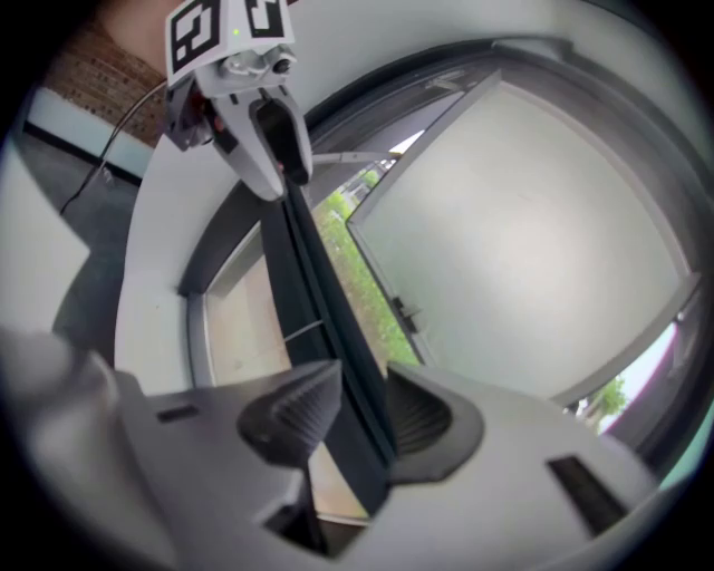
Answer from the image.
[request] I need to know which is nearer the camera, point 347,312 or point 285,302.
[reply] point 347,312
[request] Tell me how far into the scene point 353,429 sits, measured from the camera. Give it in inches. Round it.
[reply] around 6 inches
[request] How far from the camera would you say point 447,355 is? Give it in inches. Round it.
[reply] around 16 inches
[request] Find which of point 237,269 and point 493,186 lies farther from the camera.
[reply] point 237,269
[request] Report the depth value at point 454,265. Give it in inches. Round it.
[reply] around 16 inches
